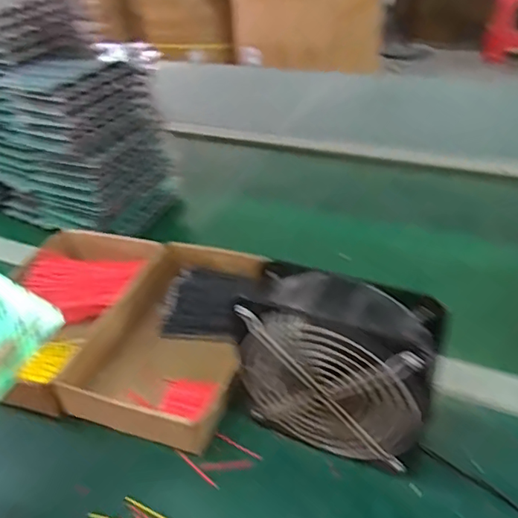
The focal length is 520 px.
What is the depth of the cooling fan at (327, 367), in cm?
41.6
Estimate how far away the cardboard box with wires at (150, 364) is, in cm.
52.4
